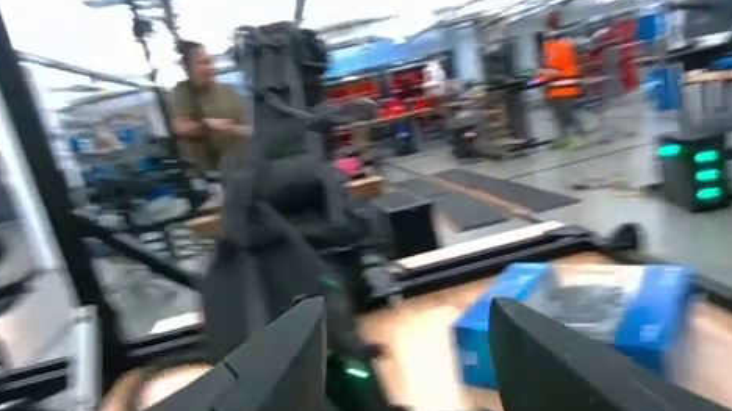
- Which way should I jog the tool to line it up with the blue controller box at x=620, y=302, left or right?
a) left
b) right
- b
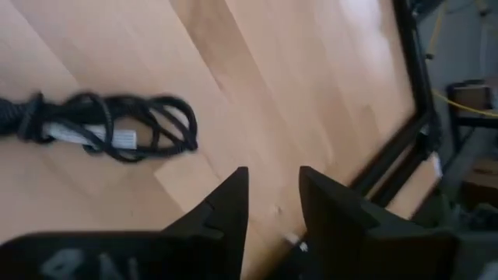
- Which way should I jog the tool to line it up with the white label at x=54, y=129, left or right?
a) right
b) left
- b
